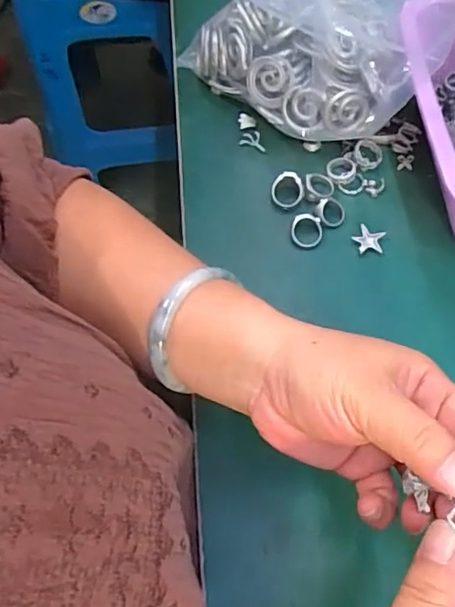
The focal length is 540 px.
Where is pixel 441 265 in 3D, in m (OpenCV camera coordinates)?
(0.166, -0.030, 0.389)

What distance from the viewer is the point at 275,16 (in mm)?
389

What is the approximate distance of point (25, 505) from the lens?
0.631 ft

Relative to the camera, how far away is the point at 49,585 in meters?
0.19

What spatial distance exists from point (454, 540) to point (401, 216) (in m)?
0.27

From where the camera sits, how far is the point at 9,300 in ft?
0.75

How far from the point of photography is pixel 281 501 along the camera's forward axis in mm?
324

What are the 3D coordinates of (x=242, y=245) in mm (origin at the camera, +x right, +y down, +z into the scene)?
(16, -45, 407)

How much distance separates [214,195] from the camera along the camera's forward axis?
42.8 cm

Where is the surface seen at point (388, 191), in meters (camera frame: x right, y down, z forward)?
(0.132, -0.090, 0.411)

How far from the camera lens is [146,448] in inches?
9.42

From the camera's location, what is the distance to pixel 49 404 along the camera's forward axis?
0.694 ft

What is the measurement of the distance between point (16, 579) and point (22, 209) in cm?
16.6

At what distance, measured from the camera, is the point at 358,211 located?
403 millimetres

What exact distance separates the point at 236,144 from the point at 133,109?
0.97 m

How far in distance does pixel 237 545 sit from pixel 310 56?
0.34m

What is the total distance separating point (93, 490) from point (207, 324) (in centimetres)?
8.9
